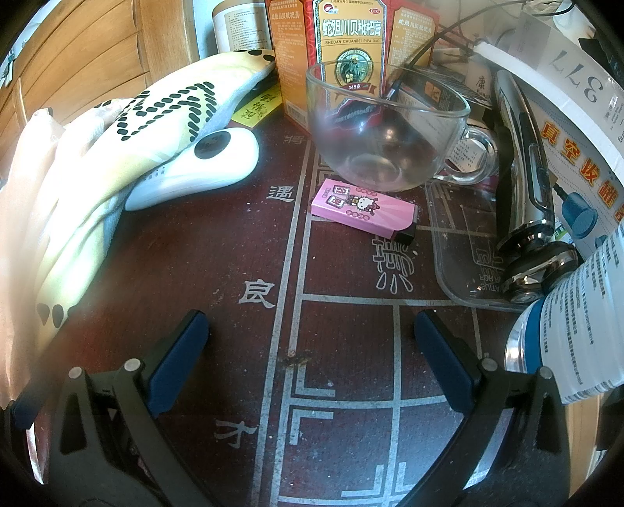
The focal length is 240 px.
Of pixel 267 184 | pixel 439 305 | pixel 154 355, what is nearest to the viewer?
pixel 154 355

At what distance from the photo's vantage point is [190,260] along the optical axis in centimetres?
12.9

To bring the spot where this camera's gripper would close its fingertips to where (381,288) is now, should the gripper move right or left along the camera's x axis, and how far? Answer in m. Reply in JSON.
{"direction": "right", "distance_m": 0.037}

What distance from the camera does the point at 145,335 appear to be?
104 millimetres

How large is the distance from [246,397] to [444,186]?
0.194 meters

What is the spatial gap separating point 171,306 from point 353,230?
11.2 cm

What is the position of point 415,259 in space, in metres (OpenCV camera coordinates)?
(0.061, 0.003, 0.128)

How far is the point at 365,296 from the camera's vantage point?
0.385 feet

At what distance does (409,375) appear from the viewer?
0.094 meters

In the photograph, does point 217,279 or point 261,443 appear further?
point 217,279

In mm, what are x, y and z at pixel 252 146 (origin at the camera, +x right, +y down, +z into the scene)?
(-37, -73, 149)

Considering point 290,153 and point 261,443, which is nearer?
point 261,443

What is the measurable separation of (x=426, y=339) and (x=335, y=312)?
0.045 metres

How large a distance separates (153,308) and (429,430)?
0.155 m

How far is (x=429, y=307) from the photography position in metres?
0.112

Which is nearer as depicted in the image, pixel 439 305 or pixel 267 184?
pixel 439 305

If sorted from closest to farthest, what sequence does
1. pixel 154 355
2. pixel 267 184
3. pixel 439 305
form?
pixel 154 355, pixel 439 305, pixel 267 184

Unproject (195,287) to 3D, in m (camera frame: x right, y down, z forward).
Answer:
(-0.061, 0.018, 0.120)

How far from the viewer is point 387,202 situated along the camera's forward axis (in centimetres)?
14.2

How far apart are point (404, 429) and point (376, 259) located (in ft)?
0.296

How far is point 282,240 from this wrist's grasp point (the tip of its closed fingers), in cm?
4.7

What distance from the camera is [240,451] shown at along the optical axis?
7.6cm

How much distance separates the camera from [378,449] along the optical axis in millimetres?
76

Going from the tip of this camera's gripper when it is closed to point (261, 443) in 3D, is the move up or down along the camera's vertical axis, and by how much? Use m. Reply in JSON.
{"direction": "down", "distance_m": 0.045}

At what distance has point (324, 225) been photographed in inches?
5.60

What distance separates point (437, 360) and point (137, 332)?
0.149 m

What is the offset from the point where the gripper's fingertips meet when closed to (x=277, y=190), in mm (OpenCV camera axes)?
(-22, -79, 29)
